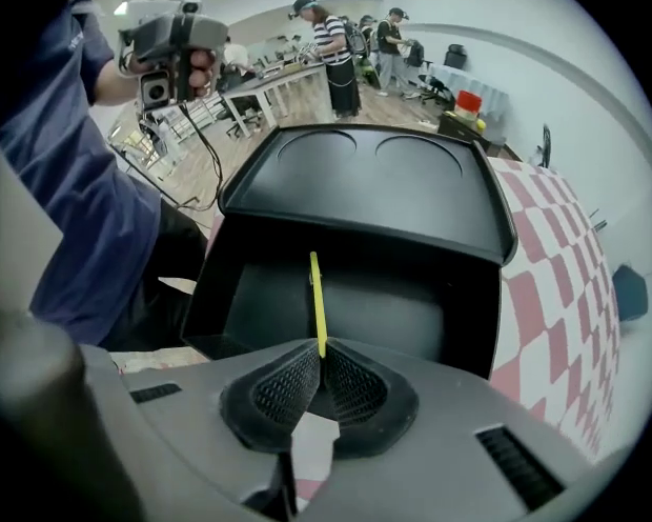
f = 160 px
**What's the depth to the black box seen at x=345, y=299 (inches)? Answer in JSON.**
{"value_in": 5.7}

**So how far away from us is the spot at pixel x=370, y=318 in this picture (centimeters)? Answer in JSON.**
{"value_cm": 12.2}

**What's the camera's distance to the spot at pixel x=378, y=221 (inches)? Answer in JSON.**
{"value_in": 4.1}

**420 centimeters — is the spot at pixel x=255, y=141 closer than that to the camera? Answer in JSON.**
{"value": true}

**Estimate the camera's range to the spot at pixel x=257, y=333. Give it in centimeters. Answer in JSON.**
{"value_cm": 14.7}

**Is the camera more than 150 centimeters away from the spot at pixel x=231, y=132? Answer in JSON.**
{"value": true}

